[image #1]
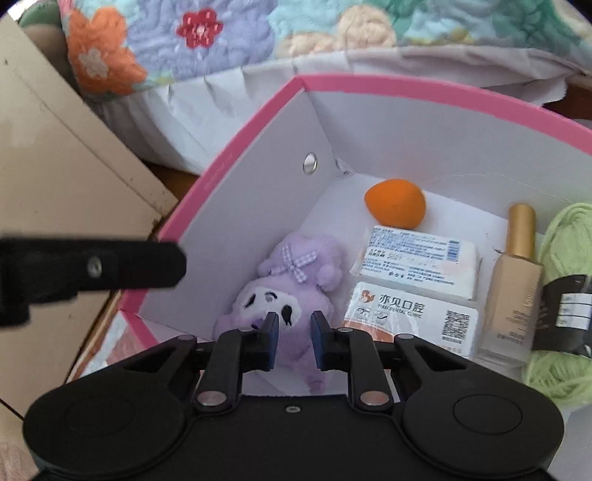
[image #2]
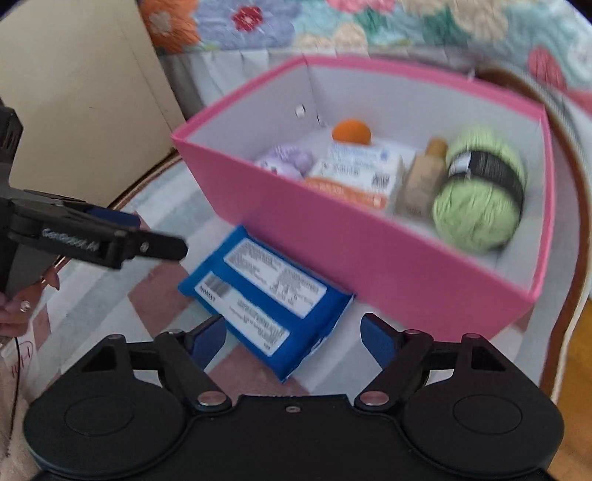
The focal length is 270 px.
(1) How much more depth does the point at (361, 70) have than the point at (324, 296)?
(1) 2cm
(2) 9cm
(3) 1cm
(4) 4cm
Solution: (4) 4cm
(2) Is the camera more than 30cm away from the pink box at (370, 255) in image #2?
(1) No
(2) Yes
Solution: (1) No
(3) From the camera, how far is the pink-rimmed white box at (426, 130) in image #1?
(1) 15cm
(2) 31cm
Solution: (1) 15cm
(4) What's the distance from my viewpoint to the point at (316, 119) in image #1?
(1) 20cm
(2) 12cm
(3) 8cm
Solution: (1) 20cm
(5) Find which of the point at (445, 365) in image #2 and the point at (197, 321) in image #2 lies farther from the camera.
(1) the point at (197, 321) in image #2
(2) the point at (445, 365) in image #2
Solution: (1) the point at (197, 321) in image #2
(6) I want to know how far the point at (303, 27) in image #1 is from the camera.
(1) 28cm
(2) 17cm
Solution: (2) 17cm
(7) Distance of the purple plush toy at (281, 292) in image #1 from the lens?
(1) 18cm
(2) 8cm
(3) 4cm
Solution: (1) 18cm
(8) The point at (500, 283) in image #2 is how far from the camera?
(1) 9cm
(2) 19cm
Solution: (1) 9cm
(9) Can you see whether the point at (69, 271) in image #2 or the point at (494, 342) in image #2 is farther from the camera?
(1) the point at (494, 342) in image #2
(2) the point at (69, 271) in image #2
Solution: (2) the point at (69, 271) in image #2
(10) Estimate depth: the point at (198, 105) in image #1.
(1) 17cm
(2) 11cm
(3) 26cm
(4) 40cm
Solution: (3) 26cm
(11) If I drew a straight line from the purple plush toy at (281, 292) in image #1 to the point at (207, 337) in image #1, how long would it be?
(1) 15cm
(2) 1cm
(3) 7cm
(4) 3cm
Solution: (3) 7cm
